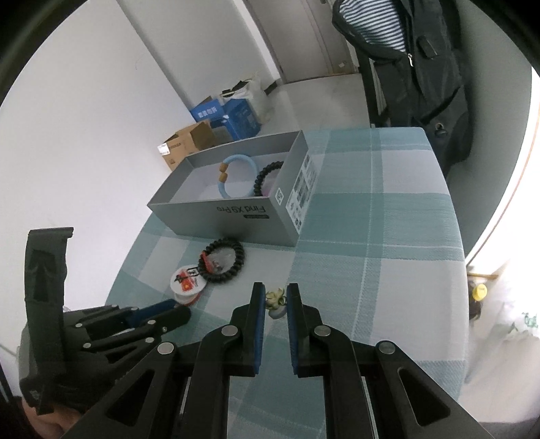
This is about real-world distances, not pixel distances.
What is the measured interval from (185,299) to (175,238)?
10.7 cm

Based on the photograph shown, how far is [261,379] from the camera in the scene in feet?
0.387

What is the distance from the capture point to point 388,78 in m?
0.261

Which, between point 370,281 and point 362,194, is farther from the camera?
point 362,194

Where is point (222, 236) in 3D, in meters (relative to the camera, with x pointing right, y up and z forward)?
(-0.050, -0.018, 0.219)

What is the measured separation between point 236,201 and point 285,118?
1429 mm

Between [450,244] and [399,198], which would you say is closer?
[450,244]

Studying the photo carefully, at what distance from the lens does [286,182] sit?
163mm

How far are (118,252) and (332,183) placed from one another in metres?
1.077

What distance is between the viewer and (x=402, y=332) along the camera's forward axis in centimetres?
10.2

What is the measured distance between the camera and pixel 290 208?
0.171 meters

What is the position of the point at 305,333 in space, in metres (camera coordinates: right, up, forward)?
(0.014, -0.045, 0.074)

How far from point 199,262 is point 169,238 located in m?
0.100

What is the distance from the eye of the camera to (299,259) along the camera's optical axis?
0.173 metres

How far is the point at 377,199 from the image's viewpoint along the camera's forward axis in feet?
0.587

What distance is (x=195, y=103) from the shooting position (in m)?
1.232

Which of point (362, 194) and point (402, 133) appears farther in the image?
point (402, 133)
